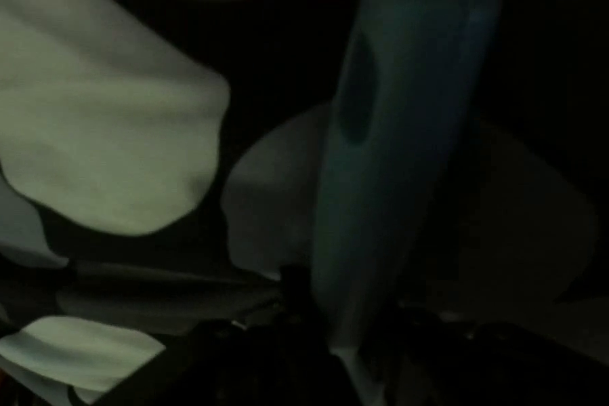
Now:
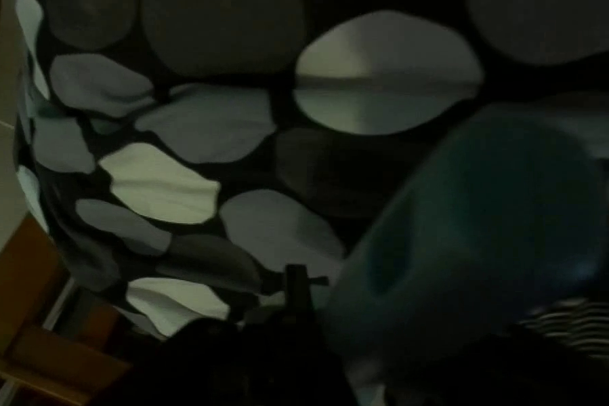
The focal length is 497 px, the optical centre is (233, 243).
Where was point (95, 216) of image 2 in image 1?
out of view
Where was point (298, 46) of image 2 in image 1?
out of view
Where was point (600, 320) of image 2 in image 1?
out of view
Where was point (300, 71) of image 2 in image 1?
out of view
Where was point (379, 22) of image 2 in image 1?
out of view
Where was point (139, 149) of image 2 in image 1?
out of view
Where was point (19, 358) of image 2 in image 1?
out of view
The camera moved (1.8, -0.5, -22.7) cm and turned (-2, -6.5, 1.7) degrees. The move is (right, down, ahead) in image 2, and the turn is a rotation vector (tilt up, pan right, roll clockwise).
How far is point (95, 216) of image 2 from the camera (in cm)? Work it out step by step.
Match in image 1: out of view, so can't triangulate
Estimated depth ≈ 45.0 cm
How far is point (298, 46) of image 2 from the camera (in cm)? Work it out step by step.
Match in image 1: out of view, so can't triangulate
Estimated depth ≈ 23.2 cm
